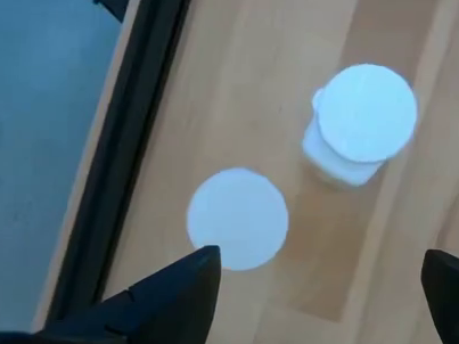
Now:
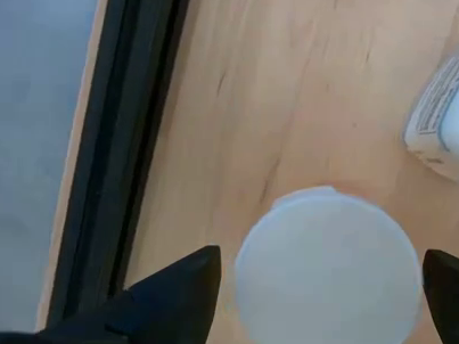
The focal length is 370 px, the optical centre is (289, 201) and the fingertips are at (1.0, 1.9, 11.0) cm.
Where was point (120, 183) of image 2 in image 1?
[114, 196]
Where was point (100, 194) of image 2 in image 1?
[100, 204]
